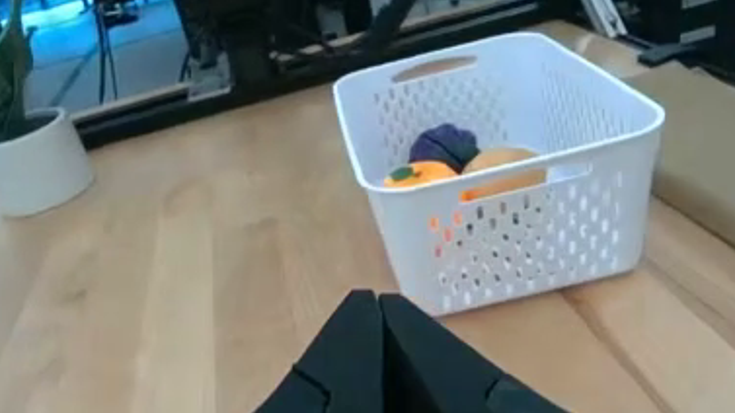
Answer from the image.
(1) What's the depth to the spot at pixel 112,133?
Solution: The depth is 71.1cm.
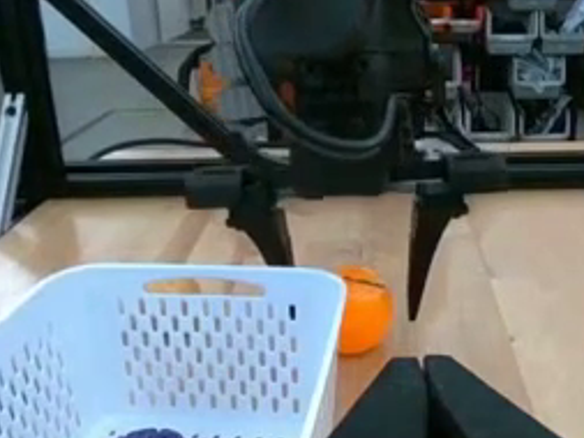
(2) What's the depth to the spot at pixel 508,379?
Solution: The depth is 40.7cm.
